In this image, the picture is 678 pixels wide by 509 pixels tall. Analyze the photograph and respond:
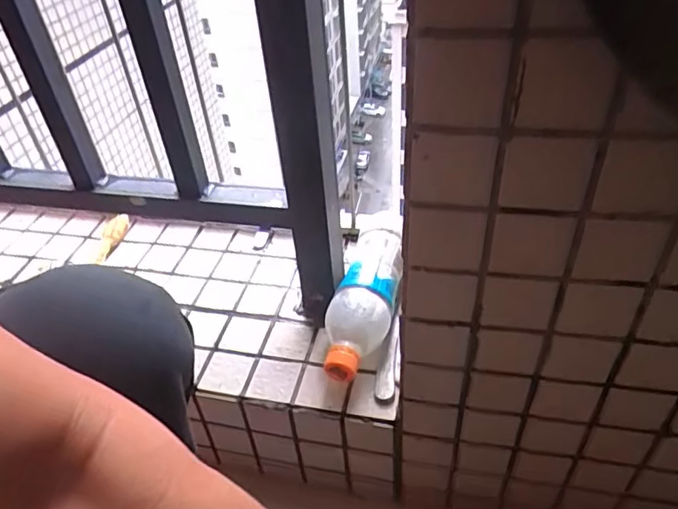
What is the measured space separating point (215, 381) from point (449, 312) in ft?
0.866

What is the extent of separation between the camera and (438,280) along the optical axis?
350 millimetres

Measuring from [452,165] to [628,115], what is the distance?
87mm

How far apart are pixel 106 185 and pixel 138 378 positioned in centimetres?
34.9

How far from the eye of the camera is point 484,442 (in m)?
0.462

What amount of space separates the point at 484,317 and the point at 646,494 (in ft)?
0.833

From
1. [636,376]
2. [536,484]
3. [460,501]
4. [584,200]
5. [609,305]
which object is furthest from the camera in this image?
[460,501]

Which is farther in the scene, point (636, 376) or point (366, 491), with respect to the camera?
point (366, 491)

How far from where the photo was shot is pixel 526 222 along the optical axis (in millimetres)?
309

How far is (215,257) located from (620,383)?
18.45 inches

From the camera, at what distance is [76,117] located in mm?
534

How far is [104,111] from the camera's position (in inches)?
45.35

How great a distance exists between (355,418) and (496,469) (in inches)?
5.44

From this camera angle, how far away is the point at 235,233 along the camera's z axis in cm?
69.4

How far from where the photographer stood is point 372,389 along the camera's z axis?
19.83 inches

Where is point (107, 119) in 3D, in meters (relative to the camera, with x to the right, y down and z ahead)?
(-0.501, -0.293, 1.161)

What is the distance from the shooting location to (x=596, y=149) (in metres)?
0.272

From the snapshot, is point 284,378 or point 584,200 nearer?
point 584,200

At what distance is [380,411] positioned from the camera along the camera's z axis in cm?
48.5

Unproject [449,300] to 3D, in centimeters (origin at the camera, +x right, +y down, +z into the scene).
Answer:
(7.4, 3.1, 36.2)

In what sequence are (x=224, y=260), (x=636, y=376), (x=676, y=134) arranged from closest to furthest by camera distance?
(x=676, y=134) → (x=636, y=376) → (x=224, y=260)

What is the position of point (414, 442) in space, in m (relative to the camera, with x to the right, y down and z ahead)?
(0.068, 0.170, 0.484)
